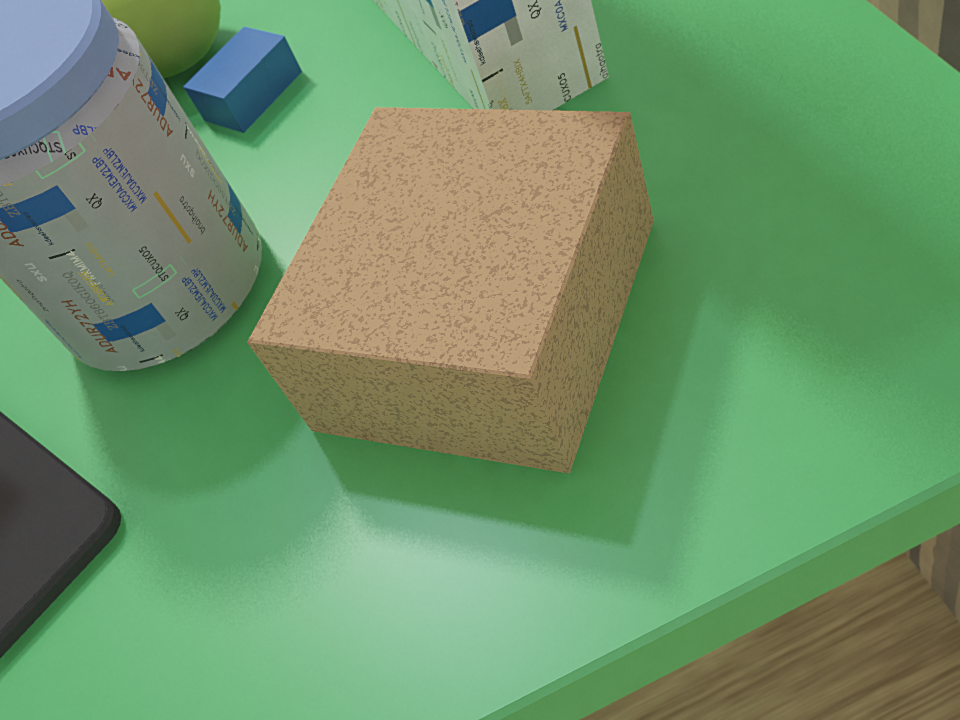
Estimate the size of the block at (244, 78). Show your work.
Actual size ≈ 5.3 cm
Edge pixels: (204, 119), (285, 38)
Size in the image = √((285 − 204)² + (119 − 38)²) = 115 px
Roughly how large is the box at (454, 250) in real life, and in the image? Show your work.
Actual size ≈ 11.8 cm
Edge pixels: (423, 448), (478, 109)
Size in the image = √((478 − 423)² + (448 − 109)²) = 343 px
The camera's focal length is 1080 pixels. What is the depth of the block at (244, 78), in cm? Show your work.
Distance from the camera = focal length × actual size / size in the image = 1080 × 5.3 / 115 = 49.8 cm
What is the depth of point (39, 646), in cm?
35.8
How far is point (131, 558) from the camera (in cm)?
36.9
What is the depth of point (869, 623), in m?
1.104
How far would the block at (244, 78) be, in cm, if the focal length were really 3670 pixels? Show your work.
Distance from the camera = focal length × actual size / size in the image = 3670 × 5.3 / 115 = 169.1 cm
